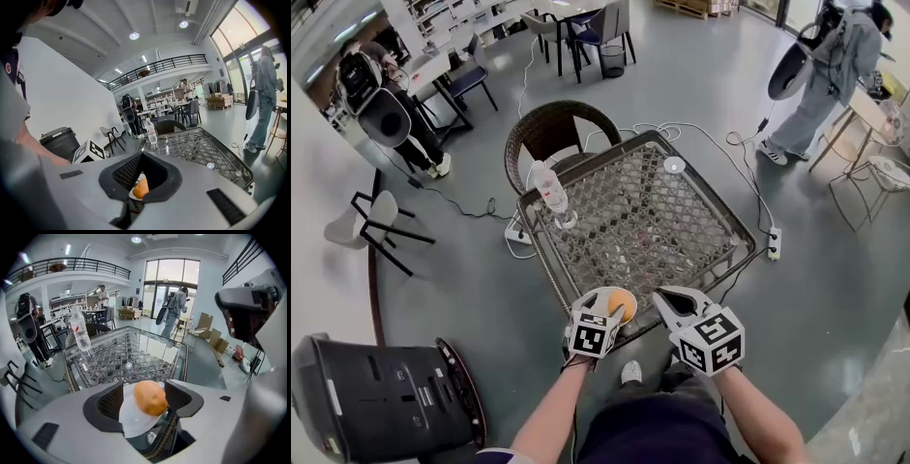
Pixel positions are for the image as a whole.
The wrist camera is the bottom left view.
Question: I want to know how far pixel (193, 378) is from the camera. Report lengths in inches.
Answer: The depth is 40.2 in.

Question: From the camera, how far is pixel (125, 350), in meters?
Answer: It's 0.363 m away.

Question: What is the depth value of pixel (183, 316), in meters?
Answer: About 3.163 m from the camera.

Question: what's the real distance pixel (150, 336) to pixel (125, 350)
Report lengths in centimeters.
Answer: Roughly 26.7 cm.

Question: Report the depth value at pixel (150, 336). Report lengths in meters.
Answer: That's 0.547 m.

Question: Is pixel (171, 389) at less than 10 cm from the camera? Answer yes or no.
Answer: Yes.

